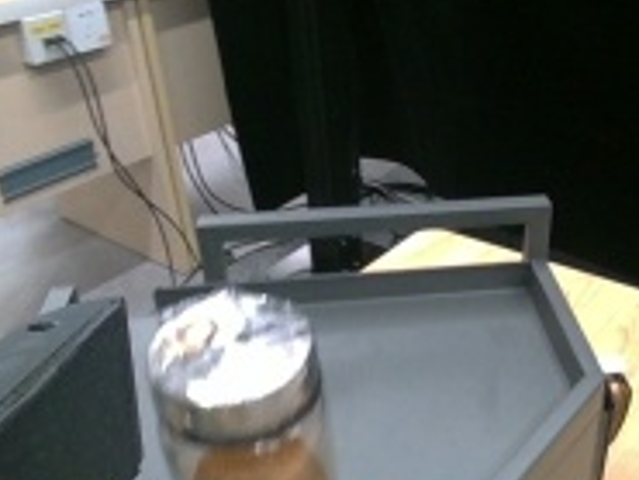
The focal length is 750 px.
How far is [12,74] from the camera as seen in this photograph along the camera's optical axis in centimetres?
148.6

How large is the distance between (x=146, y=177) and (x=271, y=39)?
1.876 ft

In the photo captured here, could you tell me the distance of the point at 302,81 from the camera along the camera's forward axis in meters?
1.51

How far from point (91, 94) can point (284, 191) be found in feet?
1.43

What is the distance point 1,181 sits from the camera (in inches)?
60.76

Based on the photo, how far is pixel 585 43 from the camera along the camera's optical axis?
1015mm

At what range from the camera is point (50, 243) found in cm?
225.0

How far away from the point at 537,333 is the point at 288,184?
1.23 meters

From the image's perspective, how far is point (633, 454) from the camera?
20.23 inches

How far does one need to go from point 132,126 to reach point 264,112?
1.116ft

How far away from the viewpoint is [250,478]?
297 mm

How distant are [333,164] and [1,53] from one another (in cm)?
65.8

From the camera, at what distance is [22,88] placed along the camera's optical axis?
4.950 ft

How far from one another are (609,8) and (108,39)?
1.02 meters

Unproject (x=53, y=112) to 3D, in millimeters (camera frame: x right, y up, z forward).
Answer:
(-522, 251, 1562)

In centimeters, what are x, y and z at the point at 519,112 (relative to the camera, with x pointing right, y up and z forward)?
(30.9, 19.5, 113.7)

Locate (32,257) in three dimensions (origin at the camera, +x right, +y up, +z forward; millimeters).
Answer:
(-791, -52, 2180)

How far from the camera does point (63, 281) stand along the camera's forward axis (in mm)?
2020
